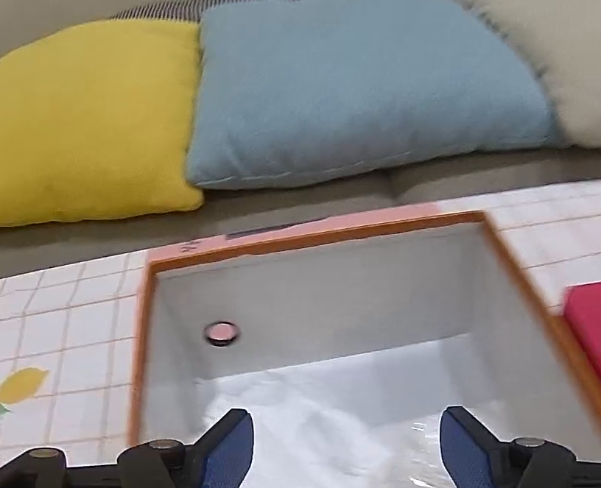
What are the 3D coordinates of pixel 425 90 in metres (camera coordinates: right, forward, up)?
(0.130, 0.559, 0.166)

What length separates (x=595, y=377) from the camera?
0.22m

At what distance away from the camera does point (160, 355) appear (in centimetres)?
30.4

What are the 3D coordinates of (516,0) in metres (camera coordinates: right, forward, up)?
(0.319, 0.733, 0.379)

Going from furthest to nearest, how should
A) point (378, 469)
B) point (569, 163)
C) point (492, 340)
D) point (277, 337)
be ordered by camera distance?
point (569, 163), point (277, 337), point (492, 340), point (378, 469)

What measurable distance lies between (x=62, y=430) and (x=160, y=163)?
0.29 m

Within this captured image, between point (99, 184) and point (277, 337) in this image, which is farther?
point (99, 184)

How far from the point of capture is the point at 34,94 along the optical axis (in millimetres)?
631

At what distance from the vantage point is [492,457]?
3.83 inches

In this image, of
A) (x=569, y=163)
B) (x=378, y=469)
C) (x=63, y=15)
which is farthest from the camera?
(x=63, y=15)

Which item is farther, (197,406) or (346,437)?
(197,406)

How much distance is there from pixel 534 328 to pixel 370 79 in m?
0.38

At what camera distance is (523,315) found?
28.7cm

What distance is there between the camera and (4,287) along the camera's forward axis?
1.687 ft

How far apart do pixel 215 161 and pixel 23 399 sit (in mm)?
292

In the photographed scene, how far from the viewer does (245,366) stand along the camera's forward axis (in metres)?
0.38

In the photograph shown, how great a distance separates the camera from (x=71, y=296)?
1.596 ft

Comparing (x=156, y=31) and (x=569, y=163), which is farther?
(x=156, y=31)

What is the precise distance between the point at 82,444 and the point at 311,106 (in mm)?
386

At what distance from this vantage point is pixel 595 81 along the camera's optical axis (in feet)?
1.84

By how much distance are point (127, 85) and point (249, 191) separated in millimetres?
207

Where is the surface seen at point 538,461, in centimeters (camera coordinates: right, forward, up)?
(4.3, 8.8, -3.9)

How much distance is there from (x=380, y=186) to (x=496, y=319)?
12.07 inches
